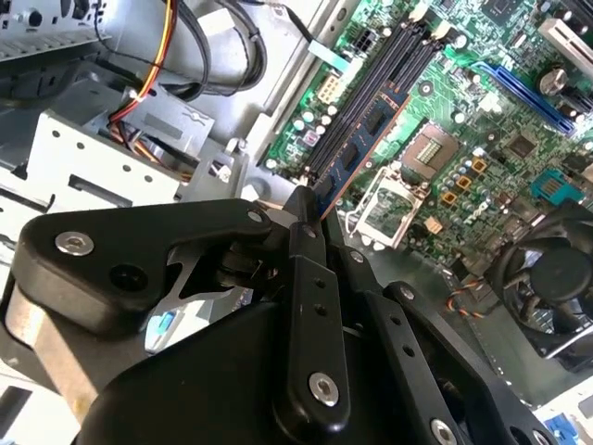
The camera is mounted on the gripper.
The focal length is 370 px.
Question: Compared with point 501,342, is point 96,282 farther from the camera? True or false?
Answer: False

